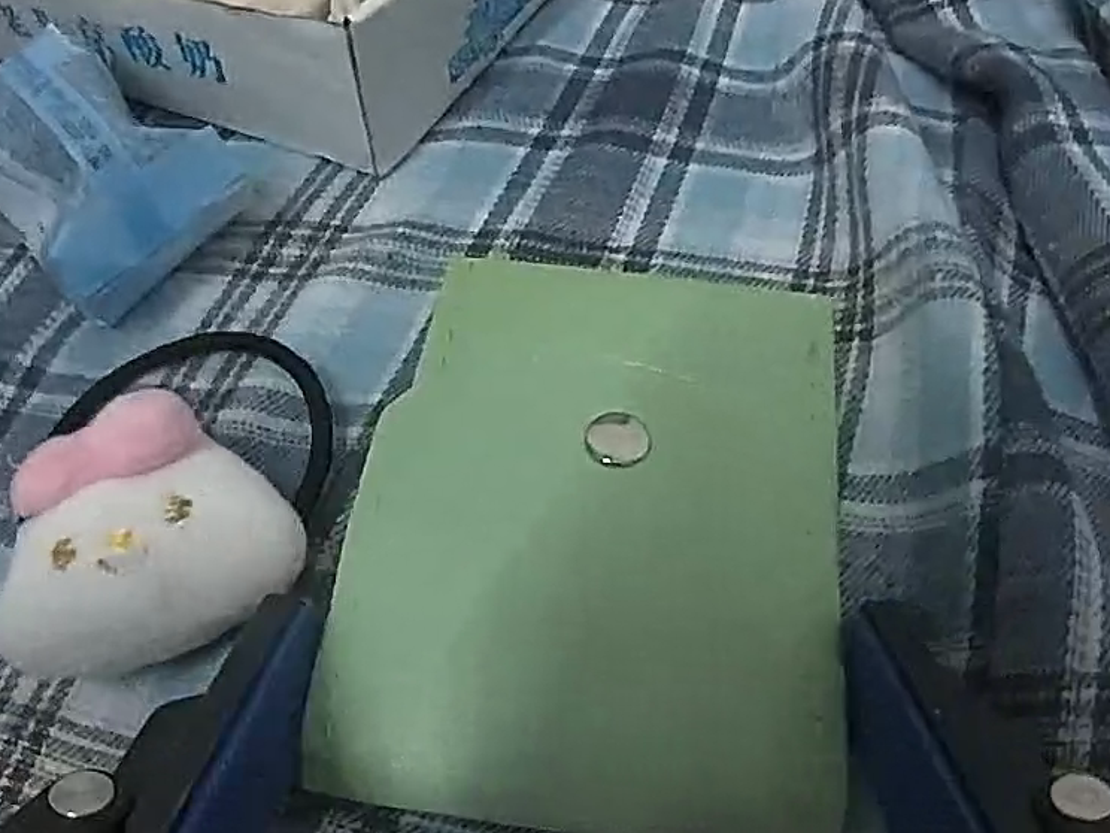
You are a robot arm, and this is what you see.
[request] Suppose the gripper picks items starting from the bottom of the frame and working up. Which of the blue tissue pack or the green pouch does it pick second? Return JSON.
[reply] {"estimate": "the blue tissue pack"}
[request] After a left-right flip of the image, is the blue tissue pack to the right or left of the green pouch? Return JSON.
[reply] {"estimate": "right"}
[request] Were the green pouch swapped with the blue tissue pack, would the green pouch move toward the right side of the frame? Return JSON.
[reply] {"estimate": "no"}
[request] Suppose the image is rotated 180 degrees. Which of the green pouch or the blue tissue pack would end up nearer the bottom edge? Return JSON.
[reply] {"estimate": "the blue tissue pack"}
